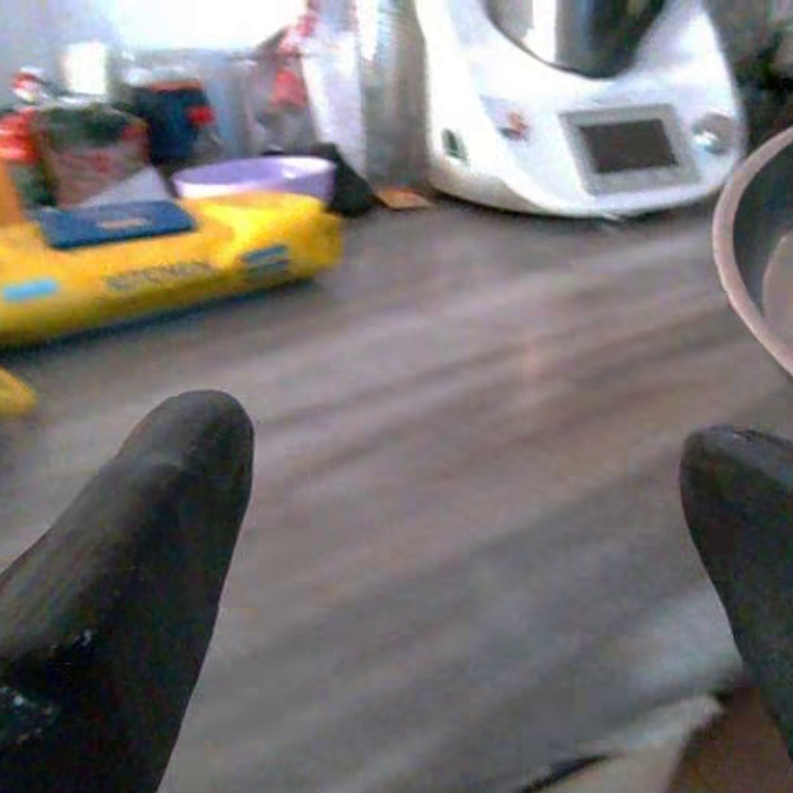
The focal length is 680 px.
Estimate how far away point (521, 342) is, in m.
0.37
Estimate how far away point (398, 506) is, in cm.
24.8
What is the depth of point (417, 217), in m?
0.61
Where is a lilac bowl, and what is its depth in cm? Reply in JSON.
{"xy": [286, 177], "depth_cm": 53.4}
